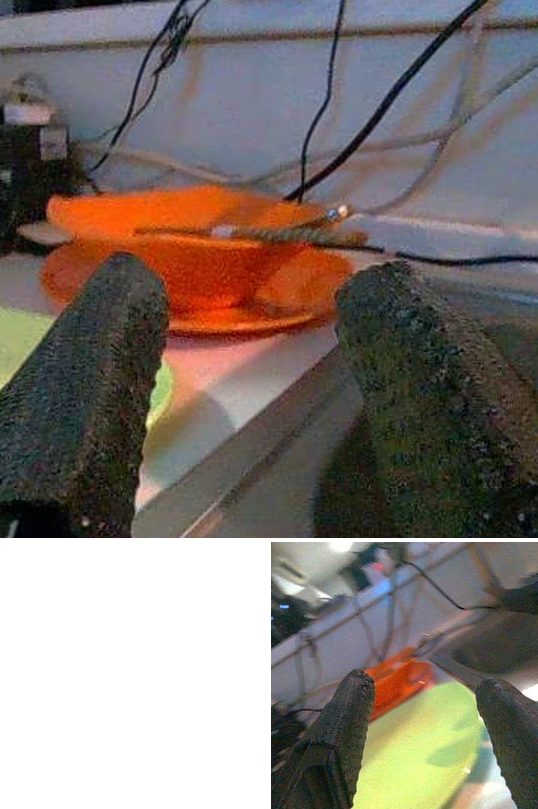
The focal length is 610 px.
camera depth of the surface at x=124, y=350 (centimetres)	8
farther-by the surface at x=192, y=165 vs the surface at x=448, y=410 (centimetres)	56
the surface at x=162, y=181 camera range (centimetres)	64
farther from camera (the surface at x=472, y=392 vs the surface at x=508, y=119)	surface at x=508, y=119
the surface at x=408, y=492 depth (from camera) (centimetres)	8
